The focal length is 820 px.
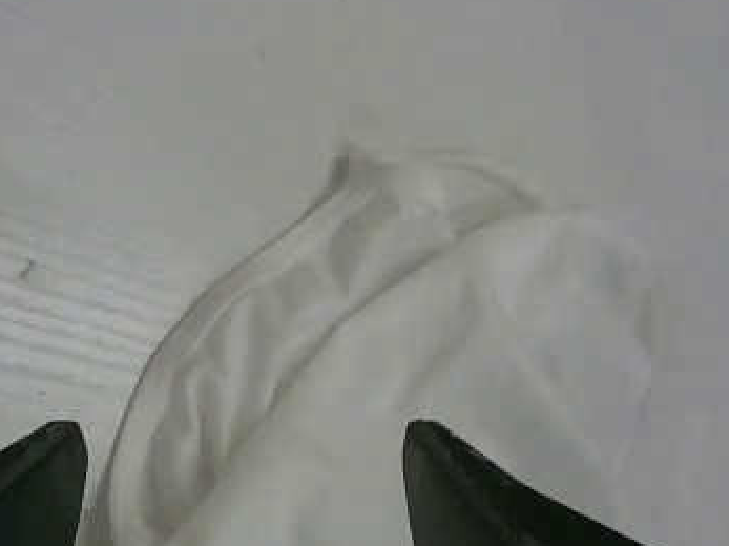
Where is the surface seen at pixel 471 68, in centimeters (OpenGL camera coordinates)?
(4.1, 8.0, -34.0)

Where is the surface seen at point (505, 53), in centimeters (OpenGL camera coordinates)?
(5.7, 9.0, -35.8)

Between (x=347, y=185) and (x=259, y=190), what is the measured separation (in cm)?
3.8

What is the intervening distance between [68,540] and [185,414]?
0.298 ft

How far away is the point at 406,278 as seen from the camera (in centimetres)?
29.8

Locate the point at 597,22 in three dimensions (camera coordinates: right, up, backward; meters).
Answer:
(0.109, 0.118, -0.417)

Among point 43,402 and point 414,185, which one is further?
point 414,185

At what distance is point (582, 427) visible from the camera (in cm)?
36.9

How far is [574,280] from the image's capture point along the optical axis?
376 millimetres

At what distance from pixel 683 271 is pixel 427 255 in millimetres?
206

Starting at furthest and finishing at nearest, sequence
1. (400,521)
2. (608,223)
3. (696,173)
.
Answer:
(696,173) → (608,223) → (400,521)

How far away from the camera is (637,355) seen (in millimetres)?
410

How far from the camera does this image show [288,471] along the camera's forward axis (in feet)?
0.808

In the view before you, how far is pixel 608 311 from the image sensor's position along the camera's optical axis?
39.4 cm

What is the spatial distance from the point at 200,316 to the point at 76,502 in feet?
0.318

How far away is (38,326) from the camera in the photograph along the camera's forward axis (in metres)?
0.197

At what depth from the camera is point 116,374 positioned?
211 mm

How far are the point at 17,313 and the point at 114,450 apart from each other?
44 mm

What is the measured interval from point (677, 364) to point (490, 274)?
160mm

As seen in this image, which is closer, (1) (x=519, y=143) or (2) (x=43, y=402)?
(2) (x=43, y=402)

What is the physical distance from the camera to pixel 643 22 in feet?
1.480

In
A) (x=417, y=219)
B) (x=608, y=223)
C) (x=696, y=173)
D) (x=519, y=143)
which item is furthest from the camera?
(x=696, y=173)

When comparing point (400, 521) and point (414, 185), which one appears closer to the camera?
point (400, 521)
